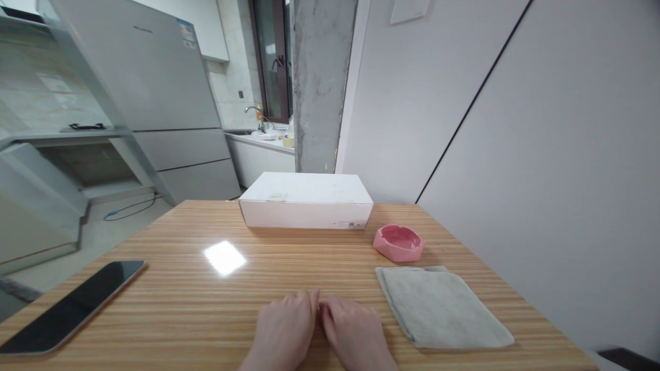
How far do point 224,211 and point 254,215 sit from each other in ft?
0.508

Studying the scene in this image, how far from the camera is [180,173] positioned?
1.234 meters

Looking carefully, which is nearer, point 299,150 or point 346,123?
point 346,123

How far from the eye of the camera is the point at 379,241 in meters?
0.403

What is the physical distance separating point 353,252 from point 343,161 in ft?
1.724

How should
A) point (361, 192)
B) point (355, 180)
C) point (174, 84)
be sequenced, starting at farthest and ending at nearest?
point (174, 84)
point (355, 180)
point (361, 192)

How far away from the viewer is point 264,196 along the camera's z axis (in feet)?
1.400

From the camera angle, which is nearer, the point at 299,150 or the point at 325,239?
the point at 325,239

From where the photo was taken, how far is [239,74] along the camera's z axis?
175.7 cm

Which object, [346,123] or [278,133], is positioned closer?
[346,123]

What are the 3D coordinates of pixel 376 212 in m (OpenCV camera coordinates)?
(0.164, 0.125, 0.590)

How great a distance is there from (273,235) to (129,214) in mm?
2107

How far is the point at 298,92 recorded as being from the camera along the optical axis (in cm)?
67.9

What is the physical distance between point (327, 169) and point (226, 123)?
7.726 ft

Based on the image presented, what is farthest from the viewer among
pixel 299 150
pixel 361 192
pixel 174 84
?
pixel 174 84

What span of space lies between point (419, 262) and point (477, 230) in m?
0.392

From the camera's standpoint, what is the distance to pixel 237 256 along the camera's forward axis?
0.368 m

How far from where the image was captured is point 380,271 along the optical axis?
354mm

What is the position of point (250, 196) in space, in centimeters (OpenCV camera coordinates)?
(-21.0, 3.7, 42.5)

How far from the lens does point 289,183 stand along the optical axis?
520 millimetres

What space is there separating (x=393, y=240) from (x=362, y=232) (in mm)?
90

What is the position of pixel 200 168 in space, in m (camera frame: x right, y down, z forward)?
(-1.086, -0.194, 1.314)

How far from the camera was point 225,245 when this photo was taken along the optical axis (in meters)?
0.394
